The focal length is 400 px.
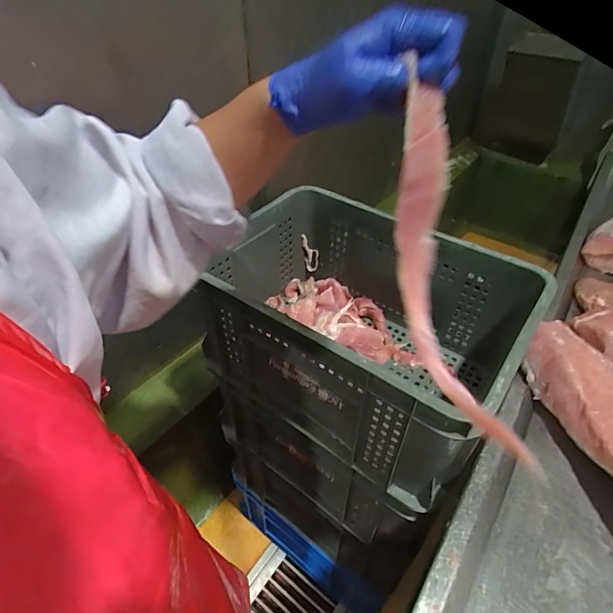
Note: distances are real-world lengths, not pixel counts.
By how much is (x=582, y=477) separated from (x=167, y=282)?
25.26 inches

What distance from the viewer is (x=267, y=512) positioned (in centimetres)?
110.7

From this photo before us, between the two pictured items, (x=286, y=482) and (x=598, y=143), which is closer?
(x=286, y=482)

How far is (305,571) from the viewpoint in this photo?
118.2 cm

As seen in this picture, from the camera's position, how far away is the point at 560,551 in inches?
19.92

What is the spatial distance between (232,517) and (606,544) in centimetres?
101.8

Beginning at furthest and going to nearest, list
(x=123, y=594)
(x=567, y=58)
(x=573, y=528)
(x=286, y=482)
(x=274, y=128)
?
(x=567, y=58) > (x=286, y=482) > (x=573, y=528) > (x=274, y=128) > (x=123, y=594)

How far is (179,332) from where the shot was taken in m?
1.02

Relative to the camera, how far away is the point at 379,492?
643 millimetres

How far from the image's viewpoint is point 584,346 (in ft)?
2.23

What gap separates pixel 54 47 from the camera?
69.8 cm

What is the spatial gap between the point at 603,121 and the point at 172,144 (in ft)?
8.39

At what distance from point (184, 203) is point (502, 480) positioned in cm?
53.3

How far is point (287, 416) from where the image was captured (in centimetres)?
70.5

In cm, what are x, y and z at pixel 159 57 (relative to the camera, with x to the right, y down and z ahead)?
(-27.9, -47.4, 76.9)

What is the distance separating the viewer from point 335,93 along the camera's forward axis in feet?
1.16

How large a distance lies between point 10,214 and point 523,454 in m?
0.33

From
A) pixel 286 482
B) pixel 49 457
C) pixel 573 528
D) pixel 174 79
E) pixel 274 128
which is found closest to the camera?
pixel 49 457

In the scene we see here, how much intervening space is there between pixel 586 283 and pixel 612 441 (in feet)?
1.51

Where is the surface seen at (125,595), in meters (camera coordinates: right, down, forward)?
(-0.116, 0.185, 0.259)

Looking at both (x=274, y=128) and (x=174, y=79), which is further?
(x=174, y=79)

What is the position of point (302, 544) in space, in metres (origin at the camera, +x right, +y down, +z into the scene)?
(-0.011, 0.626, 1.063)

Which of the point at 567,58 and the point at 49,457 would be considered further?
the point at 567,58
